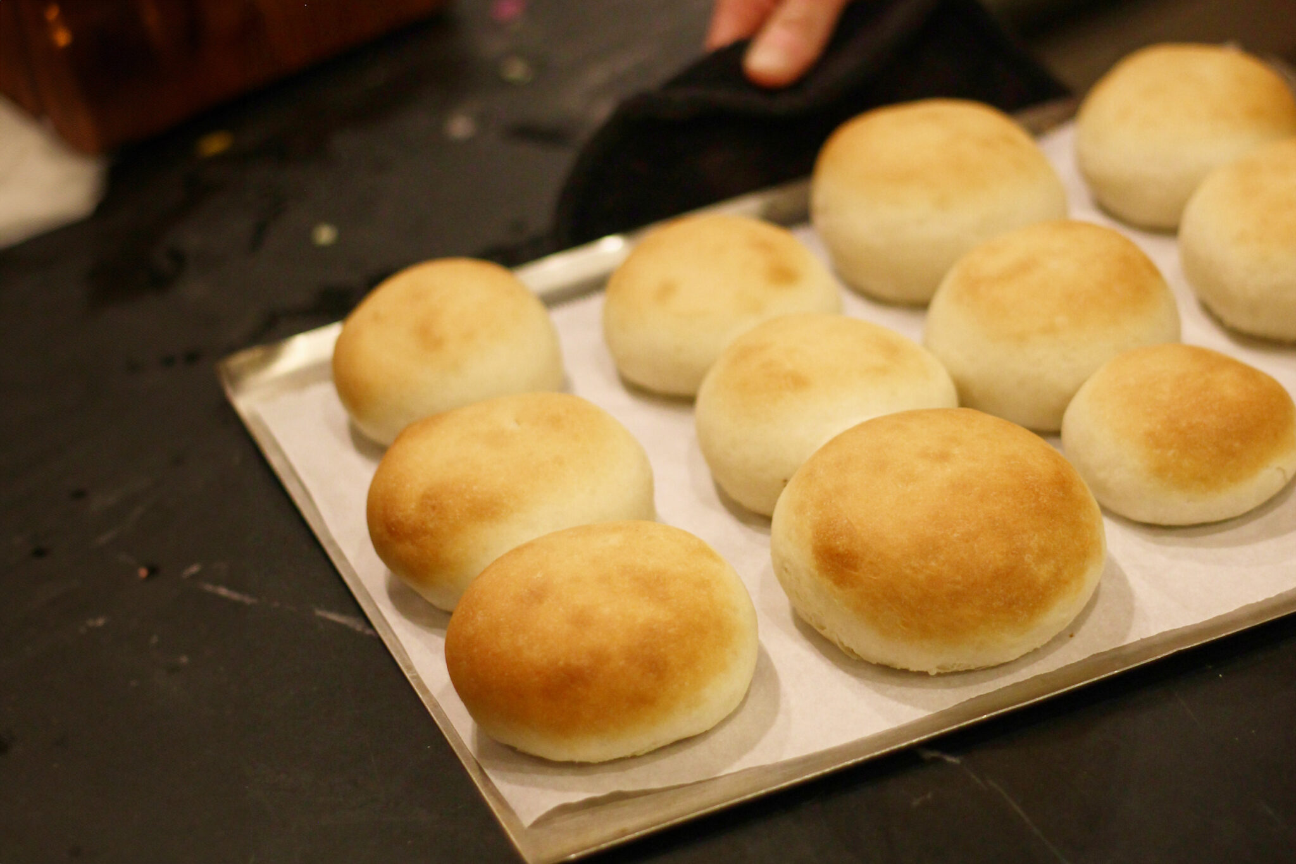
Query: open gripper how much for the pale bun at pixel (938,541) (m)? Round it. Use a full sentence.
Result: The real-world width of the pale bun at pixel (938,541) is close to 0.09 m.
Query: Estimate the distance from the camera to the pale bun at pixel (938,541). Answer in m. Round it. Use a full sentence.
Result: In this image, the depth of the pale bun at pixel (938,541) is roughly 0.44 m.
